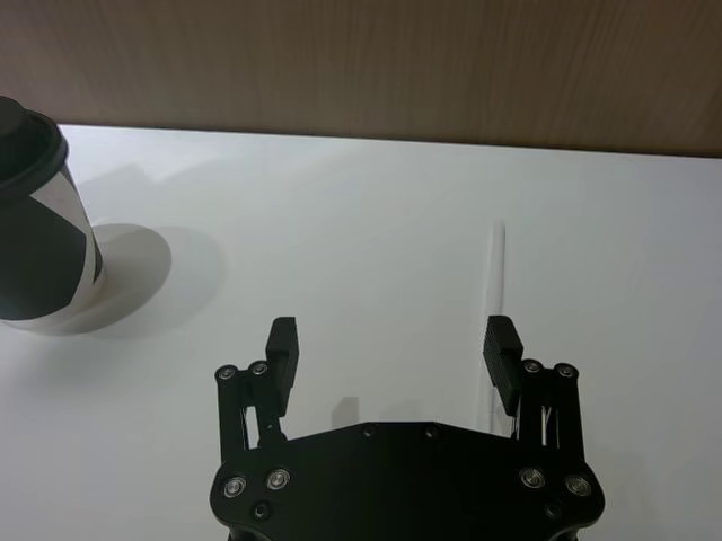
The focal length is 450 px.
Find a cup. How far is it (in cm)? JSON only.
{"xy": [51, 259], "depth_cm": 22.6}
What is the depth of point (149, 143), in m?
0.388
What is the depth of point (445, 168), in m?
0.375
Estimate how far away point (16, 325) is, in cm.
24.5
